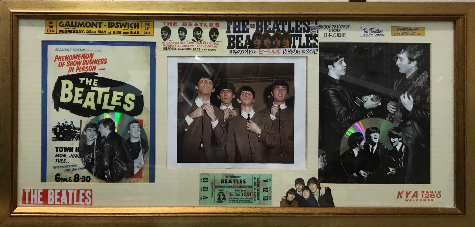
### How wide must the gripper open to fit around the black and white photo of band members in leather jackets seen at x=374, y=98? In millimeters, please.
About 197 mm, judging by the image.

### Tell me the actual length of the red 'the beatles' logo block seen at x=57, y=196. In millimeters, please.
It measures roughly 124 mm.

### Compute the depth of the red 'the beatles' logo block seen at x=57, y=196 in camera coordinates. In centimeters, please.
Estimated at 73.3 cm.

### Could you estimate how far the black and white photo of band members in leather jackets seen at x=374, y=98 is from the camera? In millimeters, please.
736 mm or so.

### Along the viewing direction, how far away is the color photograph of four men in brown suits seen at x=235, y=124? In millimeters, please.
The depth is 738 mm.

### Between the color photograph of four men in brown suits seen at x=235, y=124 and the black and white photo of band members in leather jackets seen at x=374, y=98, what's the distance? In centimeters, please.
Approximately 25.2 cm.

